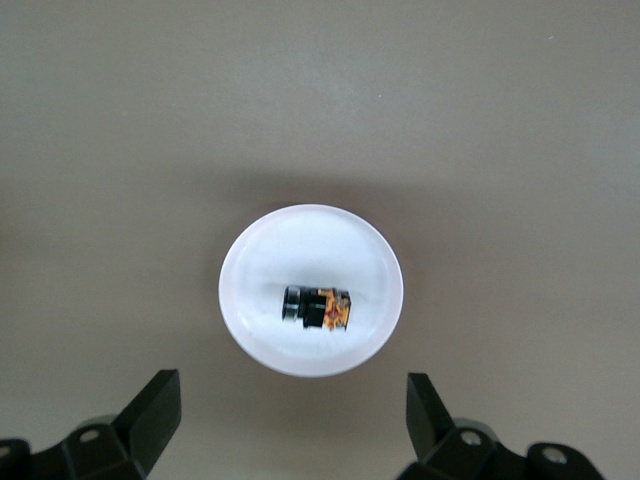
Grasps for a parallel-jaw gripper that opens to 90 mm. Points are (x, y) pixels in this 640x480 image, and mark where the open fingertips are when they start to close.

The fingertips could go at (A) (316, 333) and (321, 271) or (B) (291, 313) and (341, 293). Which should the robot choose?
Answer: A

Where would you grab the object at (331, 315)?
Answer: [[278, 310], [355, 295]]

